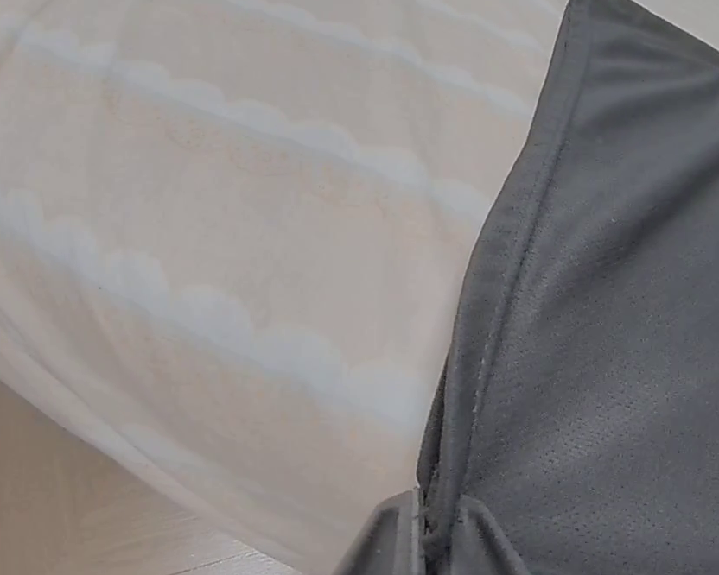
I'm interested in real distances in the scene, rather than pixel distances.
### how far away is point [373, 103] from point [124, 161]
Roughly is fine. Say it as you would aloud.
Ninety-eight millimetres

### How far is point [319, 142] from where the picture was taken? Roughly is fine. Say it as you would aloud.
One hundred fifty-eight millimetres

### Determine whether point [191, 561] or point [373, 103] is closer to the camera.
Point [373, 103]

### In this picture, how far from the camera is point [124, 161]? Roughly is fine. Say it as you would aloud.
One hundred forty-six millimetres

